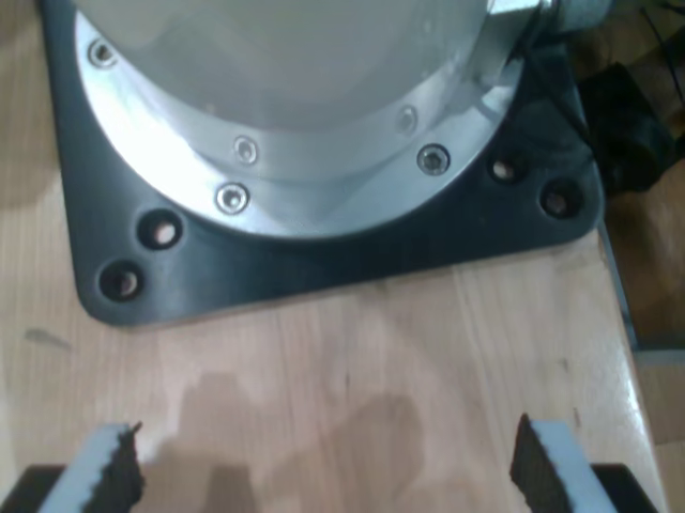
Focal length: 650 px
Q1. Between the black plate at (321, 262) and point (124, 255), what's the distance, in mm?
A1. 56 mm

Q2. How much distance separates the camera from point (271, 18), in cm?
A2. 7.5 cm

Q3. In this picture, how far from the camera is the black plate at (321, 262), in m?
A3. 0.165 m

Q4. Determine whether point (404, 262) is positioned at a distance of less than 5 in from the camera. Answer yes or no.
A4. No

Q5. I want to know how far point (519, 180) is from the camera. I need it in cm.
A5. 18.3 cm

